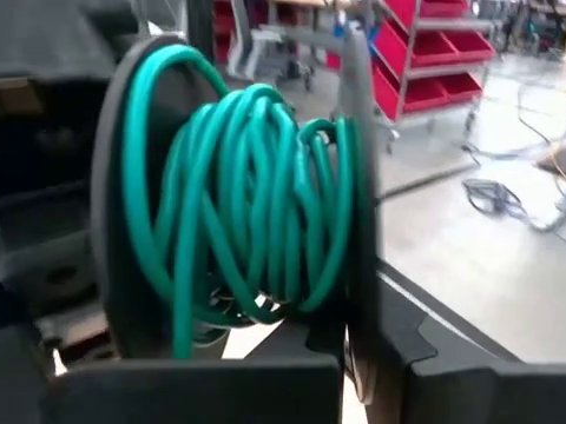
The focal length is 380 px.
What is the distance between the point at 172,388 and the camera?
36 millimetres

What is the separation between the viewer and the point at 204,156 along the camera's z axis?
3.33 inches

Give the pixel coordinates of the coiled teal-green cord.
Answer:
(247, 201)

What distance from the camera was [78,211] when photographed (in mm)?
112

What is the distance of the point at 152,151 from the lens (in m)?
0.086

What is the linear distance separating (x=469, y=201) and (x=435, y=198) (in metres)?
0.218

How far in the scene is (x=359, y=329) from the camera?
3.17 inches

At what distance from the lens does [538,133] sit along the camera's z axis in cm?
339.7

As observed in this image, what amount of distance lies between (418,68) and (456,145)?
0.812m

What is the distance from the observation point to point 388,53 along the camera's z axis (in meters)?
2.769

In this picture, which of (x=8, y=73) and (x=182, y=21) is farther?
(x=182, y=21)

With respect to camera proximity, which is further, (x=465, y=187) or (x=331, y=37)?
(x=331, y=37)

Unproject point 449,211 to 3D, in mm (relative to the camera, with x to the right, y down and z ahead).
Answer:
(998, -3, 2203)

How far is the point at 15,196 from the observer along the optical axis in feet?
0.340

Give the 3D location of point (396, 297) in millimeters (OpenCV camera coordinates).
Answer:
(25, 18, 80)

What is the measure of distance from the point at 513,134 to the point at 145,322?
404.4cm

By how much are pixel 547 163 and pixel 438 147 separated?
2.793ft

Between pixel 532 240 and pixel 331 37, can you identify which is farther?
pixel 331 37
